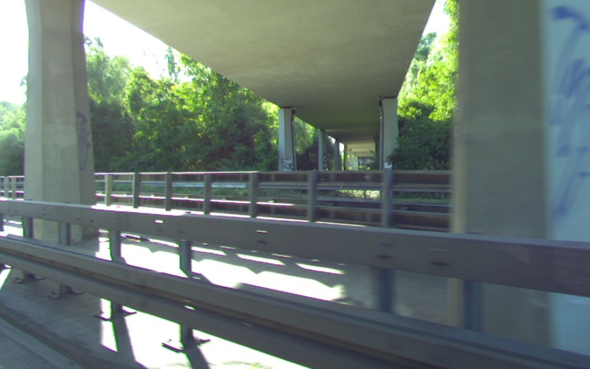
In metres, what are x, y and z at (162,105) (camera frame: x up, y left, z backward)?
(5.98, 10.21, -42.52)

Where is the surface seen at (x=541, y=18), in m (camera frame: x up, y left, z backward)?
(1.01, -1.55, -3.12)

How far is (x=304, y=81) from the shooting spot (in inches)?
996

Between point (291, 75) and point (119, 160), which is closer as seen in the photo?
point (291, 75)

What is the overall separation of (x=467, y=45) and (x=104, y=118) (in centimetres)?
5495

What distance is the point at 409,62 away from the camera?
20415 millimetres

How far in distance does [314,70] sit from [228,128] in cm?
1874

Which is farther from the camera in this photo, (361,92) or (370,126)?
(370,126)

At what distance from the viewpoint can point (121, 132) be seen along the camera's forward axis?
54027mm

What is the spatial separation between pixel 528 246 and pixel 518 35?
16.9 ft

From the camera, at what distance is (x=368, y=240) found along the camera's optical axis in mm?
8845

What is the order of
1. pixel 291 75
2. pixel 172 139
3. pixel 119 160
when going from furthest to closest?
1. pixel 119 160
2. pixel 172 139
3. pixel 291 75

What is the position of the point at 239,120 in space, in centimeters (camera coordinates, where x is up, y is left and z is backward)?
(498, 433, -4297)

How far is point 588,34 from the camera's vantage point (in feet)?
10.3

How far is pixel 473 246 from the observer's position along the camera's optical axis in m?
7.82

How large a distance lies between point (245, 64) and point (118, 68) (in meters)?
61.6

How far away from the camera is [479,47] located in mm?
3384

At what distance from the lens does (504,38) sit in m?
3.27

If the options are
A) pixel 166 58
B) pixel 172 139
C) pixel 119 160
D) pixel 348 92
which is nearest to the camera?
pixel 348 92

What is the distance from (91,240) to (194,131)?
30.2 m

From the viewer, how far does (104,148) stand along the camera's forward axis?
5370cm

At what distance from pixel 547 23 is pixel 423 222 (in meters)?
3.35

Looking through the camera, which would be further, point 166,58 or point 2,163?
point 2,163
